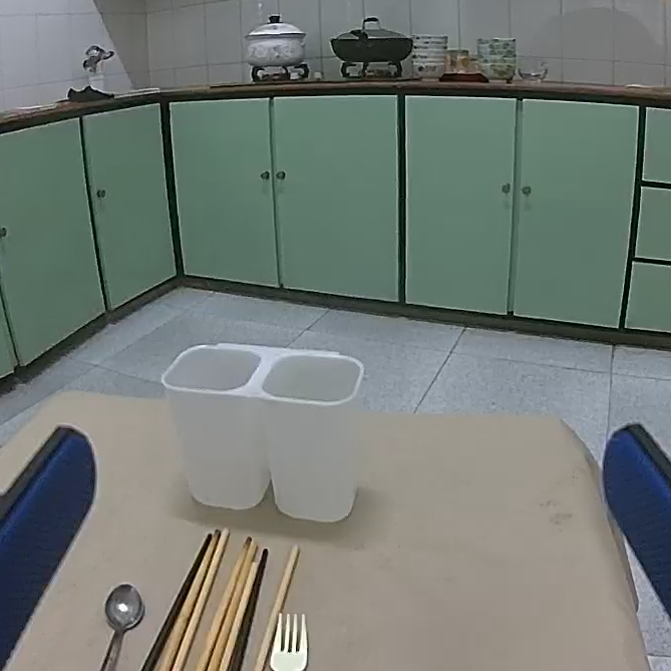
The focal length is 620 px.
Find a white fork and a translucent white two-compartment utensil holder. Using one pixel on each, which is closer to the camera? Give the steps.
White fork: at (288, 657), depth ≈ 34.1 cm
Translucent white two-compartment utensil holder: at (260, 417), depth ≈ 44.4 cm
Compare the depths: 34.1 < 44.4
Answer: white fork
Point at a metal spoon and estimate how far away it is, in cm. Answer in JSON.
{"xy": [121, 607], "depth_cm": 36.7}
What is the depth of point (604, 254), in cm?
174.3
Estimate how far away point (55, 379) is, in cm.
169.7
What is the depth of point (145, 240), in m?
2.21
